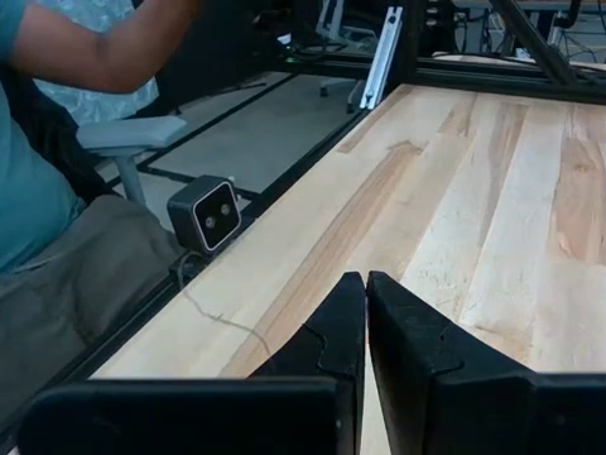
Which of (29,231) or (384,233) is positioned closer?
(384,233)

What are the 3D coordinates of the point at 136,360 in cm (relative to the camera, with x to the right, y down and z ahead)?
(-10.1, 8.2, 26.1)

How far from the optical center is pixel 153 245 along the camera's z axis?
626 mm

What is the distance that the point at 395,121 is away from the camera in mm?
507

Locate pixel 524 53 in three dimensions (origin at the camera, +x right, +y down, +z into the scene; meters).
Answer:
(0.336, -0.263, 0.600)

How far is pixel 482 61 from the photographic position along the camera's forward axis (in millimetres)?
614

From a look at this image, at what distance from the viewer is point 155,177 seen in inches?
90.72

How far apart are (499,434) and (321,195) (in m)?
0.352

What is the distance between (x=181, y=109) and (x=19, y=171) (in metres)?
2.496

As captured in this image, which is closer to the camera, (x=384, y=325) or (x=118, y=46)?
(x=384, y=325)

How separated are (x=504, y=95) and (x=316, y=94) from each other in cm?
269.7

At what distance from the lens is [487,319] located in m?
0.256

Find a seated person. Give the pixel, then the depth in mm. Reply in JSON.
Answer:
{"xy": [6, 166], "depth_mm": 560}

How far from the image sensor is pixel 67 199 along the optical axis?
2.167 feet

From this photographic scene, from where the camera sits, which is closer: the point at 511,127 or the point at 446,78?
the point at 511,127

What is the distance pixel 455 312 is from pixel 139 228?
20.56 inches

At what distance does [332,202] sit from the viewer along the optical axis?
0.376 meters

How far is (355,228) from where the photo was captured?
0.344 meters
